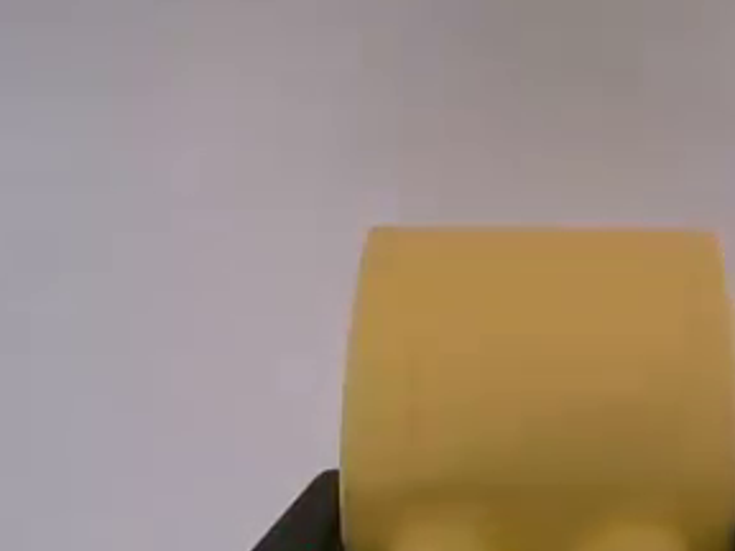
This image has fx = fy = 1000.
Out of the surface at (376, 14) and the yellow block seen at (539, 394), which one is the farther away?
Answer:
The surface at (376, 14).
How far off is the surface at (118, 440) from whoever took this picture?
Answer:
19 cm.
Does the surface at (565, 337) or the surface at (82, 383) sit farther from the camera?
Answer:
The surface at (82, 383).
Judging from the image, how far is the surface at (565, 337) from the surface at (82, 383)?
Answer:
12 cm.
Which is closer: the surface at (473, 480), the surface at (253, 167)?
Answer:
The surface at (473, 480).
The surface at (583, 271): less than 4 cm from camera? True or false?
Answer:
False.
